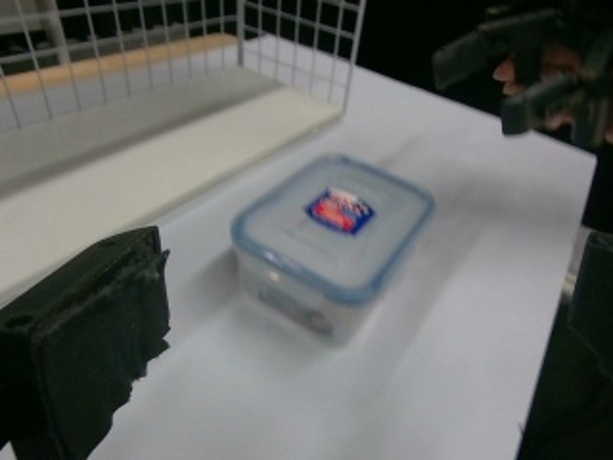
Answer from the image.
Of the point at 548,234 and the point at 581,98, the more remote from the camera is the point at 548,234.
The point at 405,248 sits 9 inches from the camera.
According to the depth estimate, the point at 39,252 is 10 inches from the camera.
